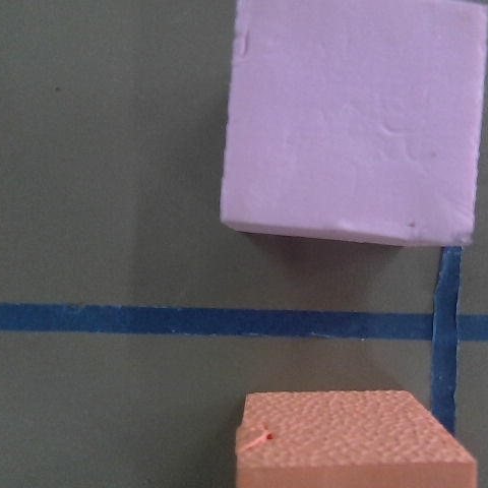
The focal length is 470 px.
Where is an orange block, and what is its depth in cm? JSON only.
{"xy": [352, 442], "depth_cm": 12.7}
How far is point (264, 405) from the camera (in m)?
0.16
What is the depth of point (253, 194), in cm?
11.3
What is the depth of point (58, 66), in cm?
16.6
